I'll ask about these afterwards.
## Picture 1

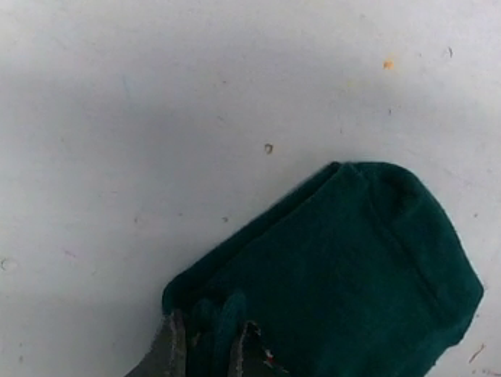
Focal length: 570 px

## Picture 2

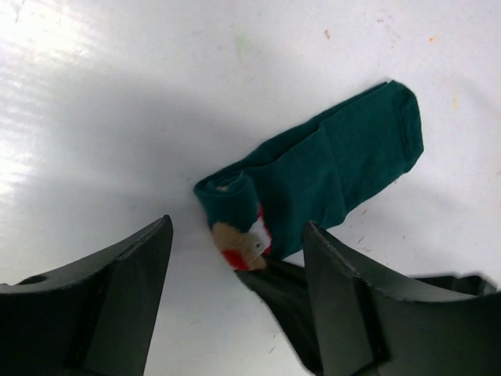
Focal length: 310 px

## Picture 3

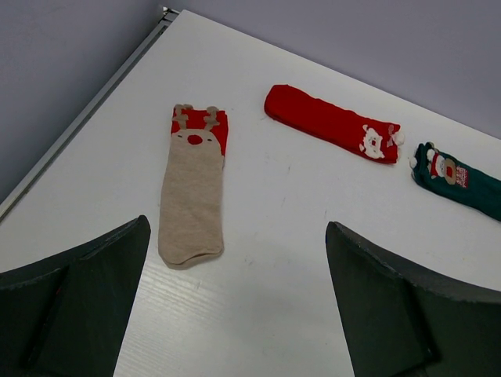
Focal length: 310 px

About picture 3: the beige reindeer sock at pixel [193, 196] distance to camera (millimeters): 404
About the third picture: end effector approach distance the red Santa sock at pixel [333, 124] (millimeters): 336
